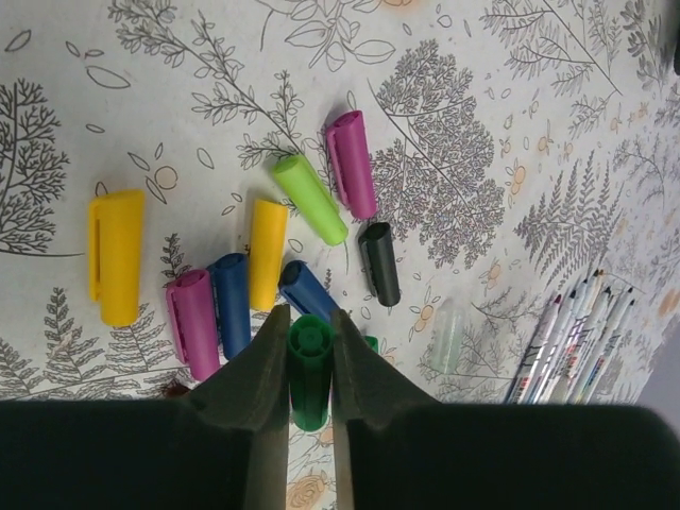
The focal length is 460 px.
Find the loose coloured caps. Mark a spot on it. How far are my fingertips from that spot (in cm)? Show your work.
Where the fingertips would meet: pixel (314, 317), depth ≈ 14.9 cm
Loose coloured caps: pixel (115, 256), depth ≈ 13.1 cm
Ahead = object depth - fingertip depth = 13.1 - 14.9 = -1.8 cm
Right of the fingertips ≈ -5.7 cm
Down from the fingertips ≈ -2.0 cm
Total distance = √(ahead² + right² + down²) = √((-1.8)² + (-5.7)² + (-2.0)²) = 6.3 cm
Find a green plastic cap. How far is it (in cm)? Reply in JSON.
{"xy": [309, 372], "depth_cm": 11.6}
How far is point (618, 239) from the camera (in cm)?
38.7
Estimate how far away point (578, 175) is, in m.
0.302
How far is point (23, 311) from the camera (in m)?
0.131
